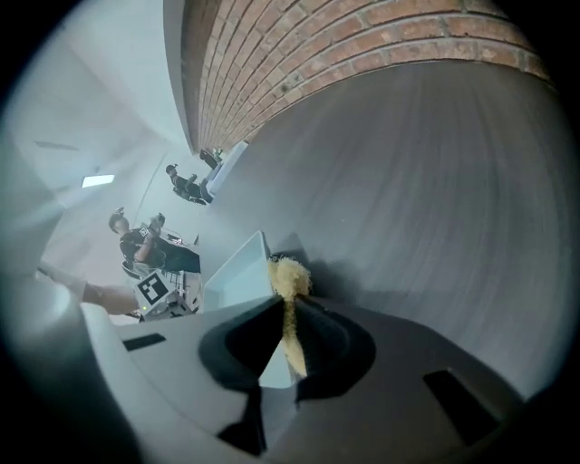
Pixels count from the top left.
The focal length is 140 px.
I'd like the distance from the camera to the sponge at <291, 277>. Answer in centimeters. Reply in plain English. Depth: 10.9 centimetres.
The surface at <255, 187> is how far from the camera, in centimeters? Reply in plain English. Approximately 35.3 centimetres.
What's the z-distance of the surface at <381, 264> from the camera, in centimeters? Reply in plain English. Estimated at 10.2 centimetres.
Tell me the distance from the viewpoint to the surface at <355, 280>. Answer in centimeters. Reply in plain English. The surface at <355, 280> sits about 11.1 centimetres away.
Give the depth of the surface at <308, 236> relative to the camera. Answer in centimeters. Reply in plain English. I'd say 16.7 centimetres.
